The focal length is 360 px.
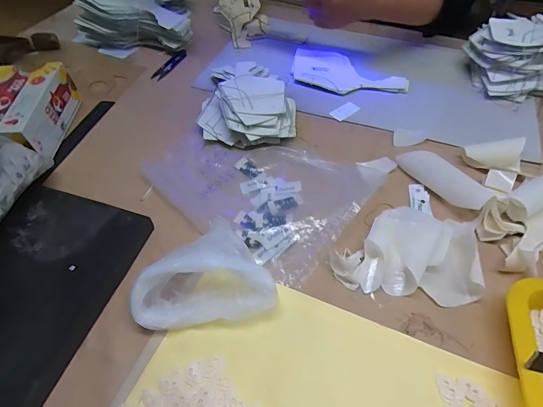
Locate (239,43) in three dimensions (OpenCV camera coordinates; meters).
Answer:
(-0.064, -0.322, 0.715)

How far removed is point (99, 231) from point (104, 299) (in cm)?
7.9

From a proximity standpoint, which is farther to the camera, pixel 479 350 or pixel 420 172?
pixel 420 172

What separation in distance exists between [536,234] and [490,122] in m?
0.227

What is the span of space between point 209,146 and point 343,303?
0.960 ft

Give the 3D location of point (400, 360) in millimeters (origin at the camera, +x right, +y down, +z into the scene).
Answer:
(125, 152, 344)

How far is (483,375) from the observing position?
0.334 metres

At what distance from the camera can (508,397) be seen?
1.045 feet

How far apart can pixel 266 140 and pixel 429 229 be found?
25.5cm

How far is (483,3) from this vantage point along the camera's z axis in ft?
6.193

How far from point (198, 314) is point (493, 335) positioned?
0.973ft

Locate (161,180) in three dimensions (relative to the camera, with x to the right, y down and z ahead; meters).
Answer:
(-0.153, -0.032, 0.497)

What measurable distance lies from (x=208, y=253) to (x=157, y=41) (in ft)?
1.677

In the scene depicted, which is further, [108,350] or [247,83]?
[247,83]

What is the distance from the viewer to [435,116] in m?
0.578

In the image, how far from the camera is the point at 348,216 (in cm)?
41.9

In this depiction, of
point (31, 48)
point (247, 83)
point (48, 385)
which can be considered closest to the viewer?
point (48, 385)

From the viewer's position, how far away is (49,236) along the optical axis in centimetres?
40.6

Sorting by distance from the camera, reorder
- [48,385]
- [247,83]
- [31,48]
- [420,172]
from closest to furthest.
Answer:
[48,385] → [420,172] → [247,83] → [31,48]

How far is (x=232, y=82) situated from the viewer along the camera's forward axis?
568 millimetres

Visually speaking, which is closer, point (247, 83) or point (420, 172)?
point (420, 172)

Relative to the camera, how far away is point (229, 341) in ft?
1.163

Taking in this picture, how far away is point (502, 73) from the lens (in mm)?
585
